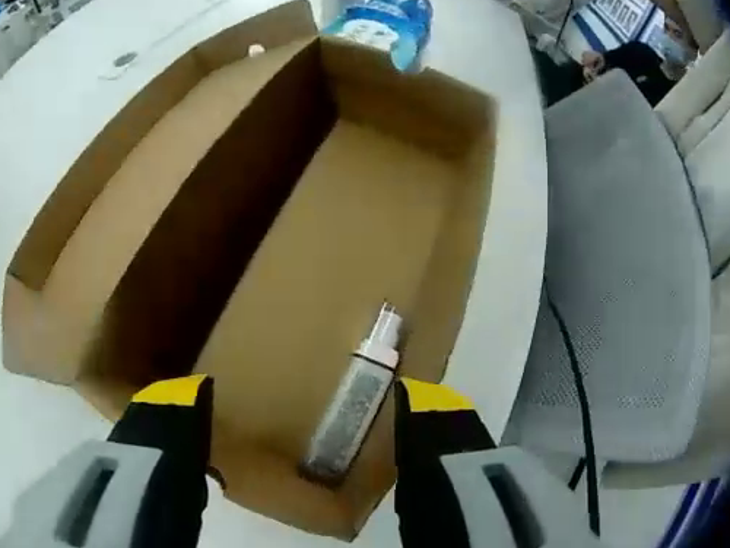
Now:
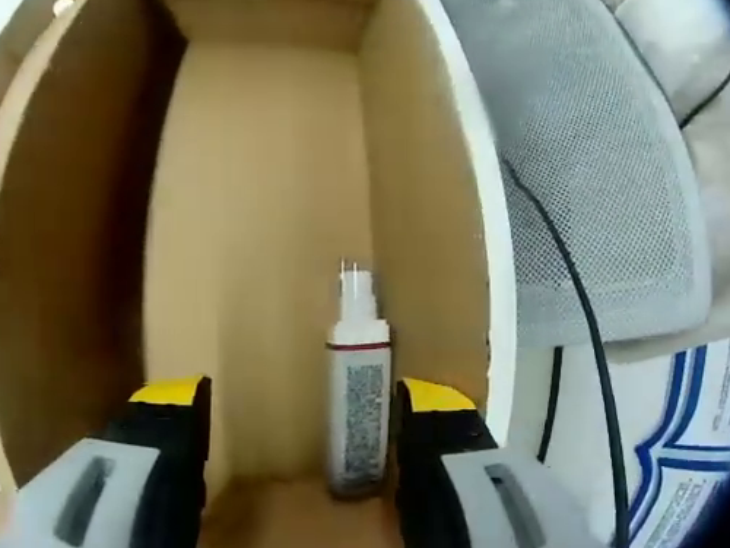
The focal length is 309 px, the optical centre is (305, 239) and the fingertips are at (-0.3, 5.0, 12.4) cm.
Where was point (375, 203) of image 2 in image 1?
[425, 275]
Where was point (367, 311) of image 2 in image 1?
[388, 342]
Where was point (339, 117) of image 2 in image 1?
[426, 210]
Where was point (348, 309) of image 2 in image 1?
[376, 334]
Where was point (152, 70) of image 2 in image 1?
[307, 128]
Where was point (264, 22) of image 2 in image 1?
[397, 122]
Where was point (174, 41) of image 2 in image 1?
[329, 110]
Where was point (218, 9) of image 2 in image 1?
[366, 99]
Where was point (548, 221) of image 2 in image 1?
[569, 345]
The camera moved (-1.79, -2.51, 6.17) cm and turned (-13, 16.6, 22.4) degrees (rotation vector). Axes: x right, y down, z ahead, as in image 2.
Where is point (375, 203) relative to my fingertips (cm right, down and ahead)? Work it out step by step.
Match in image 1: (425, 275)
Lens distortion: too large to triangulate
Depth ≈ 16.7 cm
Right of the camera = (x - centre x) × depth / focal length = (375 - 305) × 16.7 / 309 = 3.8 cm
Down from the camera = (y - centre y) × depth / focal length = (203 - 239) × 16.7 / 309 = -1.9 cm
From the fingertips = (right, down, depth) - fingertips = (3.8, -1.9, 16.7) - (-0.3, 5.0, 12.4) = (4.1, -6.9, 4.3) cm
Between the fingers? no
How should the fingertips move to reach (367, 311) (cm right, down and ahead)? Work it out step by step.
Match in image 1: (388, 342)
Lens distortion: small
With the camera's turn undone = (388, 342) rotated by (13, -16.6, -22.4) degrees = (314, 248)
Disparity in y = 248 - 311 = -63 px
Pixels from centre = 248 - 239 = 9 px
Depth = (focal length × move down - pixels from centre × move ahead) / disparity = (309 × (-2.51) - 9 × 6.17) / (-63) = (-775.59 - 55.53) / (-63) = -831.12 / (-63) = 13.2 cm
Right of the camera = (x - centre x) × depth / focal length = (367 - 305) × 13.2 / 309 = 2.6 cm
Down from the camera = (y - centre y) × depth / focal length = (311 - 239) × 13.2 / 309 = 3.1 cm
From the fingertips = (right, down, depth) - fingertips = (2.6, 3.1, 13.2) - (-0.3, 5.0, 12.4) = (2.9, -1.9, 0.8) cm
Between the fingers? no
